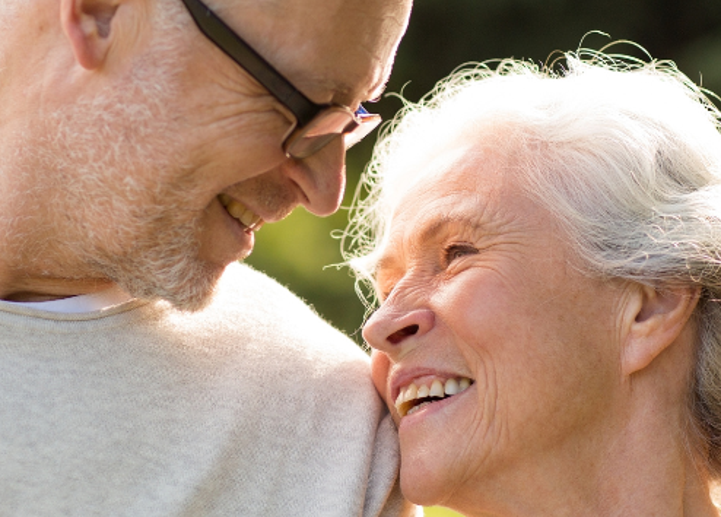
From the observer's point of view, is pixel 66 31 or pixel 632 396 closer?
pixel 66 31

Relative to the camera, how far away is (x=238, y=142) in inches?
80.8

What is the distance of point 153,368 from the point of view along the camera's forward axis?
212cm

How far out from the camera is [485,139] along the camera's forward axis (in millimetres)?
2530

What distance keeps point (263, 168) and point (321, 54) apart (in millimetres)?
206

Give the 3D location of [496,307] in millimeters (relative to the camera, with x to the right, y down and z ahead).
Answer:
(246, 88, 2358)

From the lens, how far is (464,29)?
34.1 feet

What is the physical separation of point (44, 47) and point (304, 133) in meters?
0.44

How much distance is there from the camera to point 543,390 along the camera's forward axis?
2.36m

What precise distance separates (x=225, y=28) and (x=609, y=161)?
831 millimetres

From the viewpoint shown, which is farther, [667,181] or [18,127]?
[667,181]

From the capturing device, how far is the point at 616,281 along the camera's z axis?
243 centimetres

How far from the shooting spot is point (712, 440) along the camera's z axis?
8.49 feet

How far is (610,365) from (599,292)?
5.4 inches

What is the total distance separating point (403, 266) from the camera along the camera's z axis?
8.49ft

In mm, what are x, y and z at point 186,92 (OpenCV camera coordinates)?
(-275, -261, 2020)

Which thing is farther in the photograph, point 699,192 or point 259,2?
point 699,192

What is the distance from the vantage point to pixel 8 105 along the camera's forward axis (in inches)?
82.0

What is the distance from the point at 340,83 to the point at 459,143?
52 cm

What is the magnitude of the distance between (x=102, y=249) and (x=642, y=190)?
103cm

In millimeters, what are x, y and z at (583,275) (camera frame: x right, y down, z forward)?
(411, 31, 2421)
